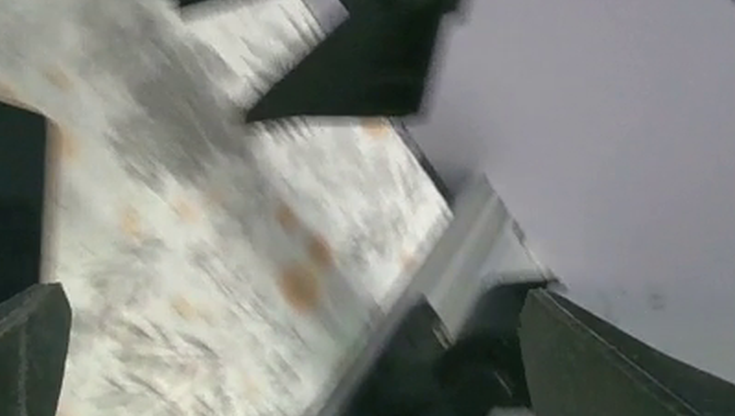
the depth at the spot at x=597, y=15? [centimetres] 72.3
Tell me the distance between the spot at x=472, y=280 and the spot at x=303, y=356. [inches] 9.6
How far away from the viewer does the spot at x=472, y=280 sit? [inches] 29.5
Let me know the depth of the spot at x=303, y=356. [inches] 21.8
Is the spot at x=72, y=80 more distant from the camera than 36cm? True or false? True
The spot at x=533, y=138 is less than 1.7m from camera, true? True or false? True
